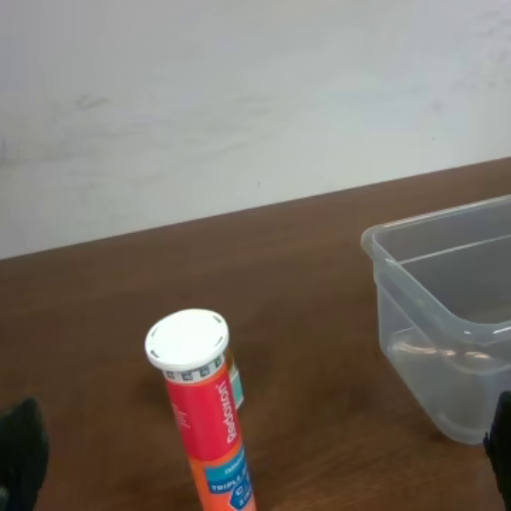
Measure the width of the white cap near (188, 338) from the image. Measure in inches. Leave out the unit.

1.3

